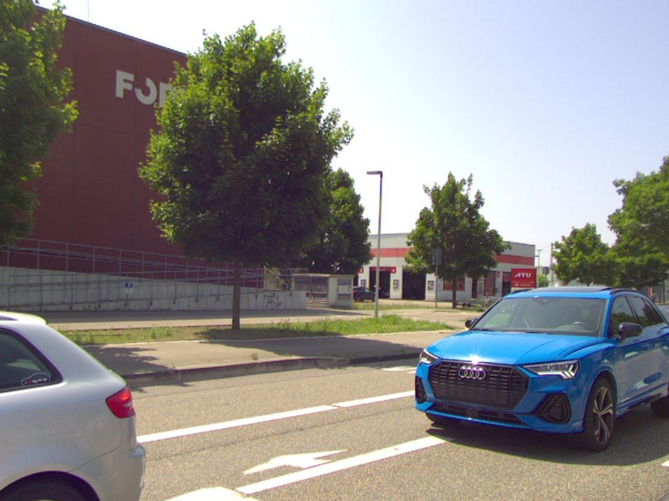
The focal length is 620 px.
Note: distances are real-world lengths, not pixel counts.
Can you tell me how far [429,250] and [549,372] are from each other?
35.6 metres

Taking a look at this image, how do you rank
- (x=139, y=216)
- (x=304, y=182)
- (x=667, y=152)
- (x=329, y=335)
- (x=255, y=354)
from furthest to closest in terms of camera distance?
(x=667, y=152), (x=139, y=216), (x=329, y=335), (x=304, y=182), (x=255, y=354)

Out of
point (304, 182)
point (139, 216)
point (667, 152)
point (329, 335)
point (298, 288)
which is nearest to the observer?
point (304, 182)

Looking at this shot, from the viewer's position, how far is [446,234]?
40755 millimetres

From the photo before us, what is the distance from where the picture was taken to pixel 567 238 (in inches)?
2351

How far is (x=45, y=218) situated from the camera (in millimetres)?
24454

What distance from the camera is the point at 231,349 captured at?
42.5ft

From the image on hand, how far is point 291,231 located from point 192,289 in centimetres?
1301

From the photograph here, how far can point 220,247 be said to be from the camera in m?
16.6

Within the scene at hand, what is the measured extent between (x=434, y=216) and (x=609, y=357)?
35.6 metres

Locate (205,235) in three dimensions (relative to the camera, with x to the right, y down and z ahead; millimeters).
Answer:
(-3462, -385, 16314)

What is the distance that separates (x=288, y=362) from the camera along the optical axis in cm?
1227

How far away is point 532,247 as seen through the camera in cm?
8223

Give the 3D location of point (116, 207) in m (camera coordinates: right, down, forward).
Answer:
(-9.84, -1.90, 27.03)

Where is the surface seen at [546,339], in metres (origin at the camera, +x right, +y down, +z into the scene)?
(2.09, 0.87, 6.54)

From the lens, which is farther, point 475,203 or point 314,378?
point 475,203

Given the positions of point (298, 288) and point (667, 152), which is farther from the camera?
point (667, 152)

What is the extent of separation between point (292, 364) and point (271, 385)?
91.9 inches

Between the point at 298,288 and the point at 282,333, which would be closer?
the point at 282,333

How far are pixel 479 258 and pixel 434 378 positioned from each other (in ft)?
113

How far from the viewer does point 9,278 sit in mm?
21655

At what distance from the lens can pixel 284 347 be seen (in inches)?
557

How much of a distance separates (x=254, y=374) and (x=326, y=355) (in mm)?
2444
